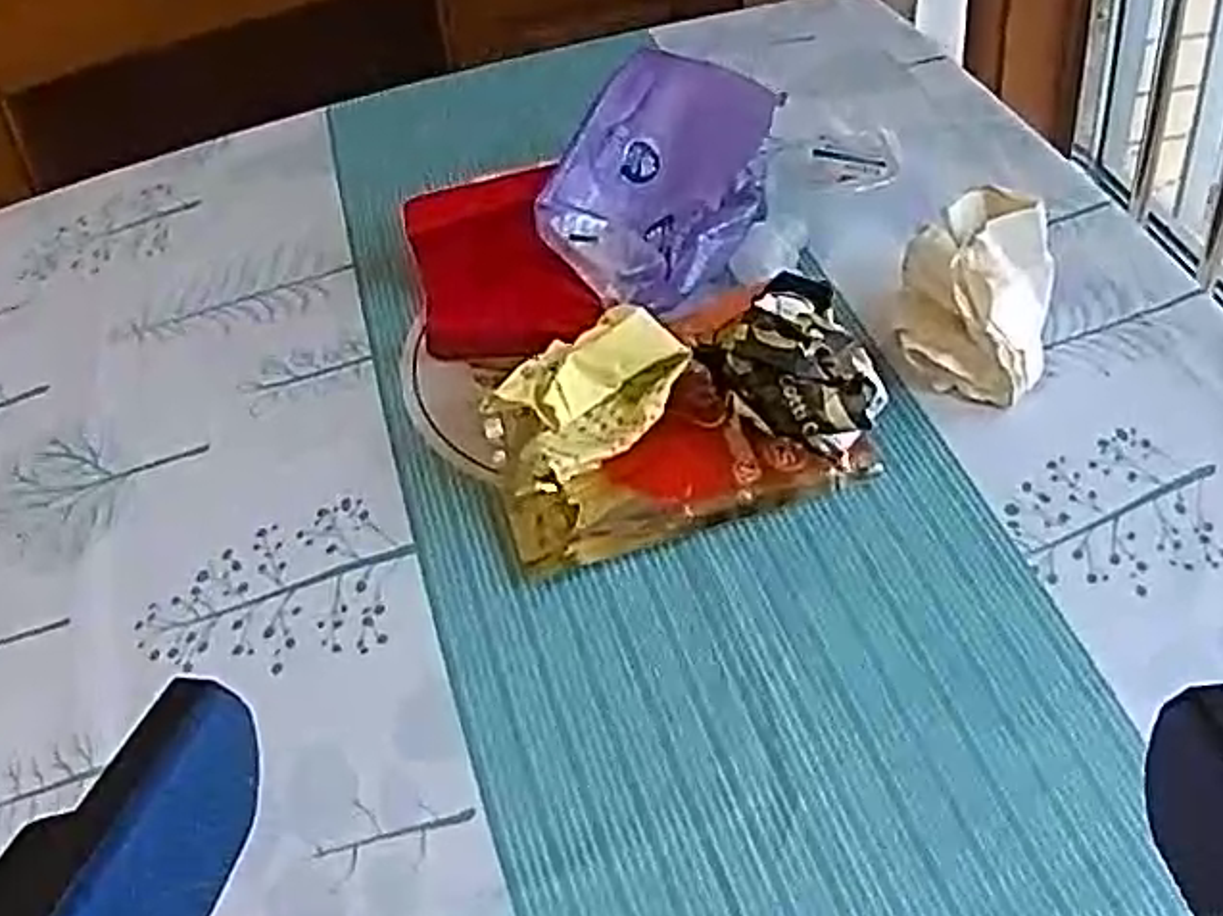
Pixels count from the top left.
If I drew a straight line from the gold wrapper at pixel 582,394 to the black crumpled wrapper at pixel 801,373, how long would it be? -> The distance is about 9.7 cm.
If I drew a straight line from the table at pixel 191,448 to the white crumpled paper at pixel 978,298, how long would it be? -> The distance is about 40.8 cm.
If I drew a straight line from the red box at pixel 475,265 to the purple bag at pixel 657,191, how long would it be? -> The distance is about 10.6 cm.
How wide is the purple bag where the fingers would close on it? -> Close to 10.8 cm.
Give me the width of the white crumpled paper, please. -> Around 7.9 cm across.
